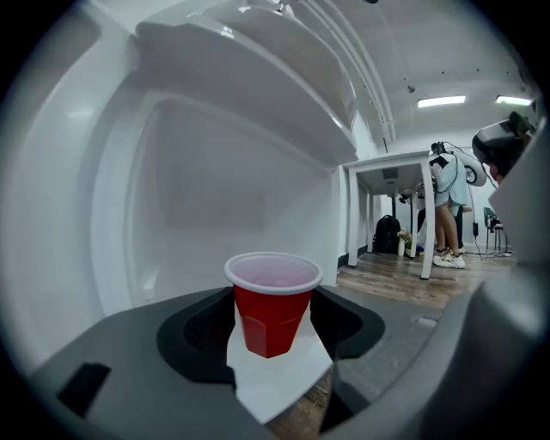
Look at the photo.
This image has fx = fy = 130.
distance from the spot at x=333, y=255 to the spot at x=248, y=292? (Unit: centimetres)
17.8 cm or so.
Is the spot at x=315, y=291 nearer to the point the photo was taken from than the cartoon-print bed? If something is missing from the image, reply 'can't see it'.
can't see it
How far away from the viewer does the white table sit? (Unit: centimetres)
If something is missing from the image, reply 'can't see it'.
About 65.7 cm.
